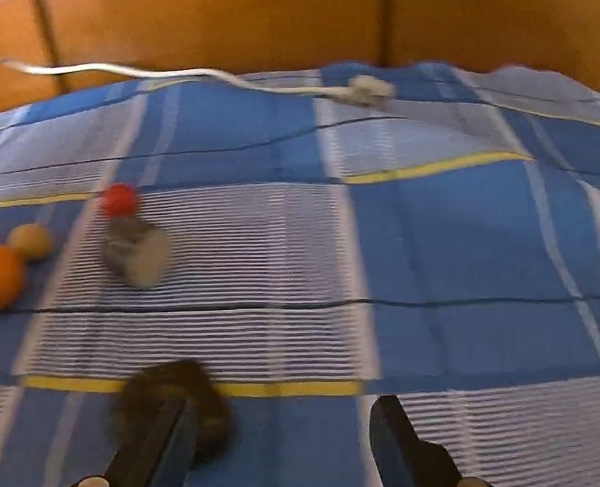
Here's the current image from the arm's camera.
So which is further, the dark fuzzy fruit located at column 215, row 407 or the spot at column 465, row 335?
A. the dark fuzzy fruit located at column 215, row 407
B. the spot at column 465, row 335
B
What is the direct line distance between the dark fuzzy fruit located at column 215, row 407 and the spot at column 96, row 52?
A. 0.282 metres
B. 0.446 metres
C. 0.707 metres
B
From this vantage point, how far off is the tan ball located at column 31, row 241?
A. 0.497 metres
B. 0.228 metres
B
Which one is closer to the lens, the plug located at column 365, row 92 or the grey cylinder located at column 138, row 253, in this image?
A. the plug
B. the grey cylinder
B
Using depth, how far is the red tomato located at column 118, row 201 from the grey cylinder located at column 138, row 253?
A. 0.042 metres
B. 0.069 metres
B
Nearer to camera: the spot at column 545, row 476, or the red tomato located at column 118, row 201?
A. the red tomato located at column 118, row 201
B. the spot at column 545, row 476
B
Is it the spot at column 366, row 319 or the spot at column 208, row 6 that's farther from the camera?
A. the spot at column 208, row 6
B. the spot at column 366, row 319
A
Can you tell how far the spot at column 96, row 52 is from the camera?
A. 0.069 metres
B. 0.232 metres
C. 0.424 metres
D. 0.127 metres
C
